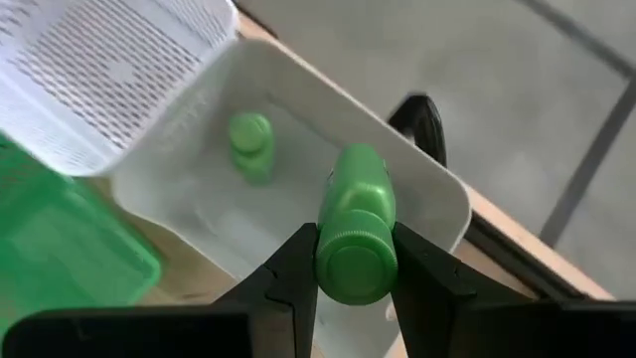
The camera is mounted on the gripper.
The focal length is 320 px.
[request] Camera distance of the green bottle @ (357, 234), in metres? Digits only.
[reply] 0.085
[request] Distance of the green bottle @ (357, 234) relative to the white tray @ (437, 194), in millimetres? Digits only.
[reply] 153
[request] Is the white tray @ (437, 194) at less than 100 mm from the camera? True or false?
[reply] False.
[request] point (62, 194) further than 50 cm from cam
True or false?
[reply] False.
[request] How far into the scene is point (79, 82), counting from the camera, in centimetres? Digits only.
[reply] 27.2
